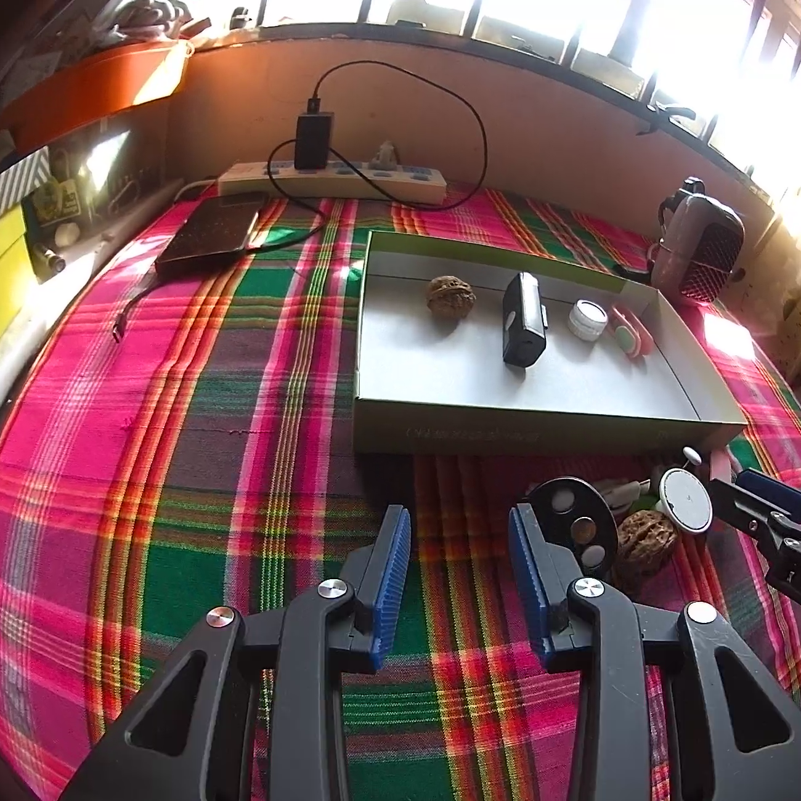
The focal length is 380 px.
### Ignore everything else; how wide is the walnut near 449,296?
My estimate is 29mm.

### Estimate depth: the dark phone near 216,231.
Looks like 231mm.

